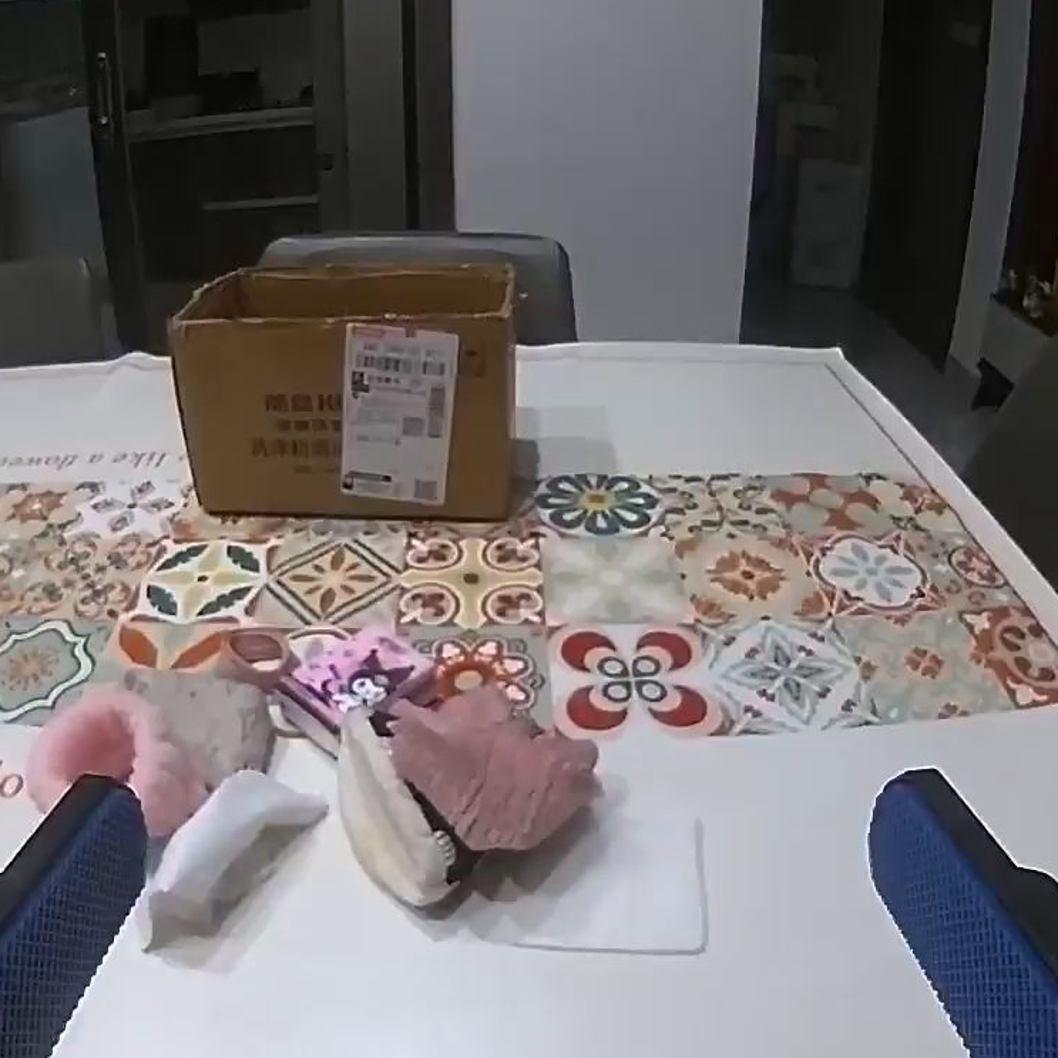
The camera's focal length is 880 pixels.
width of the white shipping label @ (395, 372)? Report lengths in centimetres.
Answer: 7.1 cm
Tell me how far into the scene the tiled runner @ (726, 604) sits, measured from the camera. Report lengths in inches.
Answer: 21.0 in
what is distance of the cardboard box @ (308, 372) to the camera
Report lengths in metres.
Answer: 0.559 m
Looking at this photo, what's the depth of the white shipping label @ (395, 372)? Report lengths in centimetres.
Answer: 55.7 cm
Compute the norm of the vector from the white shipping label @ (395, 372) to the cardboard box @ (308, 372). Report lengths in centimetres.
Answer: 5.8 cm
